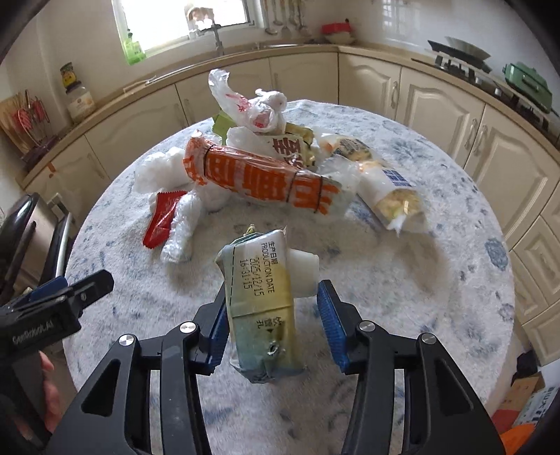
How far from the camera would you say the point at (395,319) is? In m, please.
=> The depth is 0.12 m.
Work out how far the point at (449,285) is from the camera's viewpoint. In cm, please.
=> I'd say 12 cm.
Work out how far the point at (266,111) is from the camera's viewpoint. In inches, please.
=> Around 8 in.
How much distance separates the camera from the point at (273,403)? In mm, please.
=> I'd say 98 mm.
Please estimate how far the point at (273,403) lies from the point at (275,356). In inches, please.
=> Approximately 2 in.
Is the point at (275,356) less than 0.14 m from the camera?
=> Yes
